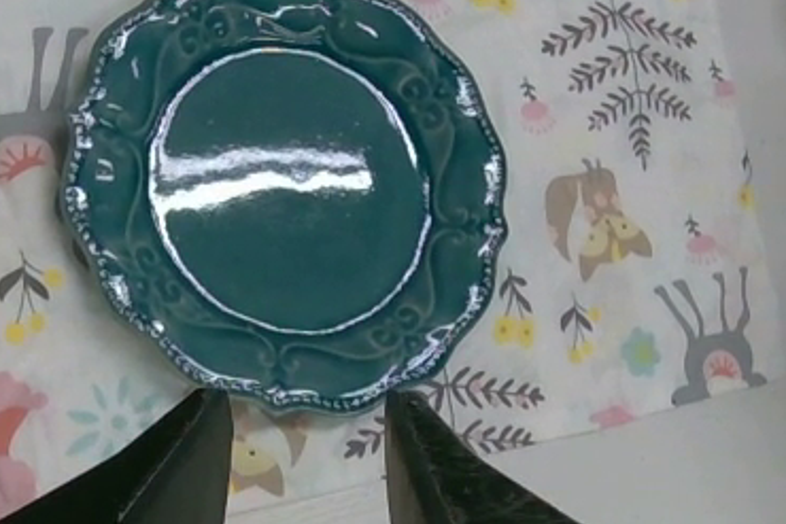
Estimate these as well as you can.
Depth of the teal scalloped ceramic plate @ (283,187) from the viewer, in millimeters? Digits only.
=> 376
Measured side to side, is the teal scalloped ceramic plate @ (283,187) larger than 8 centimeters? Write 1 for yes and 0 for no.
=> 1
